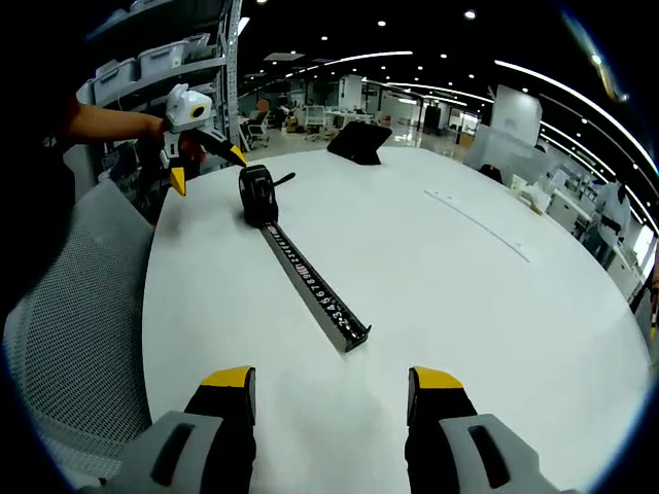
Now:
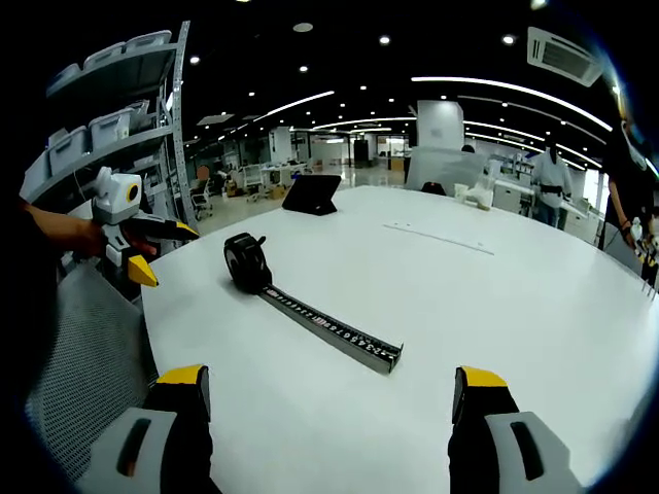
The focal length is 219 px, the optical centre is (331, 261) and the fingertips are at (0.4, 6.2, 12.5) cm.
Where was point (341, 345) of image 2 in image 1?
[311, 303]
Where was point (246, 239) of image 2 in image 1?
[259, 171]
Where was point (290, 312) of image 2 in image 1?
[280, 253]
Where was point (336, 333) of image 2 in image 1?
[310, 288]
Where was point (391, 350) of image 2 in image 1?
[356, 328]
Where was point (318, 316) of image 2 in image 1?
[303, 264]
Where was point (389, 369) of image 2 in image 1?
[346, 349]
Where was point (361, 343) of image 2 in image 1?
[331, 307]
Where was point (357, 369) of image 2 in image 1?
[317, 337]
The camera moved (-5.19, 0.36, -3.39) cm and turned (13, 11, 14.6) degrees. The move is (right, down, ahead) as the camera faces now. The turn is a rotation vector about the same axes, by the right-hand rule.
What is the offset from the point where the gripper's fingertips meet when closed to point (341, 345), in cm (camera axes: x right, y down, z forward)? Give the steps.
Same point in image 1: (311, 303)
Lens distortion: small
Without the rotation = (311, 303) rotated by (-13, -11, -14.6) degrees = (284, 370)
Shift in x = 284 - 341 = -57 px
Pixels from centre = 284 - 331 = -47 px
Depth = (focal length × move right - pixels from centre × move ahead) / shift = (219 × (-5.19) - (-47) × (-3.39)) / (-57) = (-1136.61 - 159.33) / (-57) = -1295.94 / (-57) = 22.7 cm
Right of the camera ≈ 1.1 cm
Down from the camera ≈ 9.2 cm
From the fingertips = (right, down, depth) - fingertips = (1.1, 9.2, 22.7) - (0.4, 6.2, 12.5) = (0.7, 3.0, 10.2) cm
If I closed now, would that point be between the fingertips? no
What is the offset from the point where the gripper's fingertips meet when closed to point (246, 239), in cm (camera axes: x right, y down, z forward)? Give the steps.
Same point in image 1: (259, 171)
Lens distortion: too large to triangulate
Depth ≈ 31.1 cm
Right of the camera ≈ -12.8 cm
Down from the camera ≈ -3.4 cm
From the fingertips = (right, down, depth) - fingertips = (-12.8, -3.4, 31.1) - (0.4, 6.2, 12.5) = (-13.2, -9.6, 18.6) cm
If I closed now, would that point be between the fingertips? no
